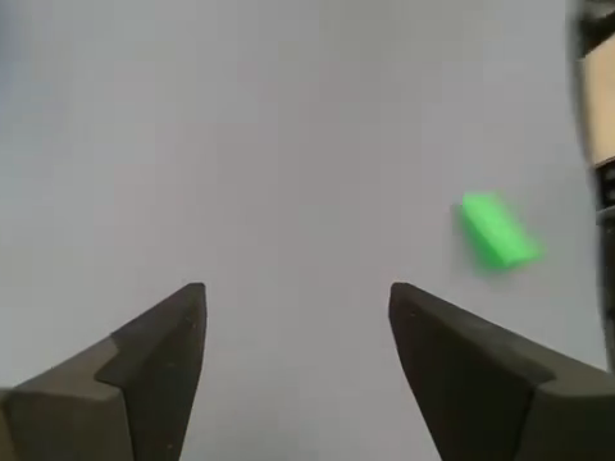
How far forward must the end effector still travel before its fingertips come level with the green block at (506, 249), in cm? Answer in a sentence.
Along the gripper's pointing direction, the green block at (506, 249) lies ahead of the fingertips by 18cm.
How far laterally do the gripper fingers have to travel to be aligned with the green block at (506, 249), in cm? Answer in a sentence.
For the fingers to line up with the green block at (506, 249), the hand should shift 16cm right.
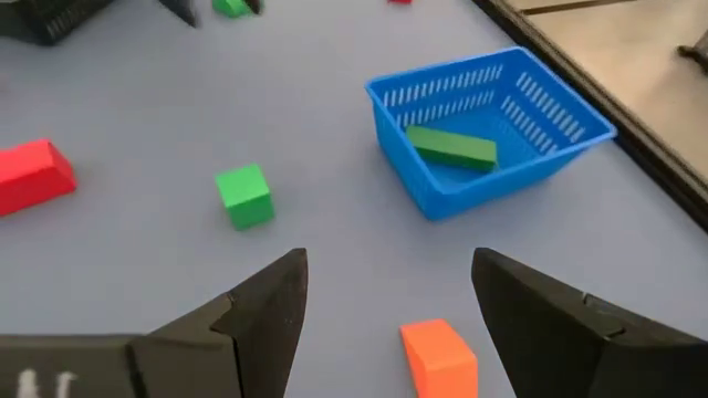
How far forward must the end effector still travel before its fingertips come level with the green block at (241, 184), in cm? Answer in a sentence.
Along the gripper's pointing direction, the green block at (241, 184) lies ahead of the fingertips by 13cm.
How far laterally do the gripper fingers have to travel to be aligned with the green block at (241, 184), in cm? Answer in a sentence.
For the fingers to line up with the green block at (241, 184), the hand should shift 9cm left.
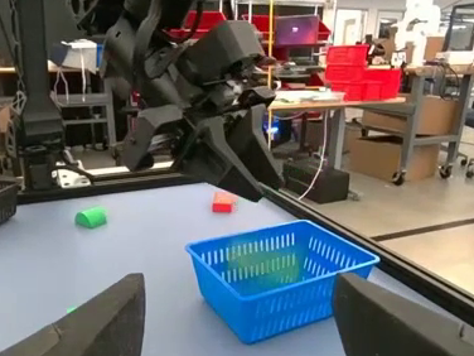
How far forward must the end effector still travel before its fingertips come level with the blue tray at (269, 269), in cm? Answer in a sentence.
Along the gripper's pointing direction, the blue tray at (269, 269) lies ahead of the fingertips by 30cm.
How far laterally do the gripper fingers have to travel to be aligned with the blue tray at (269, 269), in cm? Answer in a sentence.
For the fingers to line up with the blue tray at (269, 269), the hand should shift 6cm right.
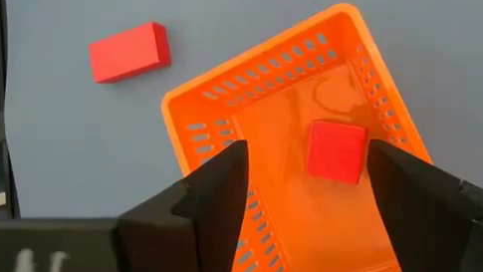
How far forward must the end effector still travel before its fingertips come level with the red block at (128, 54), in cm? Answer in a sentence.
Along the gripper's pointing direction, the red block at (128, 54) lies ahead of the fingertips by 13cm.
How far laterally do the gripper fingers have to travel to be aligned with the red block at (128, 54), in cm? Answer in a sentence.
For the fingers to line up with the red block at (128, 54), the hand should shift 12cm left.
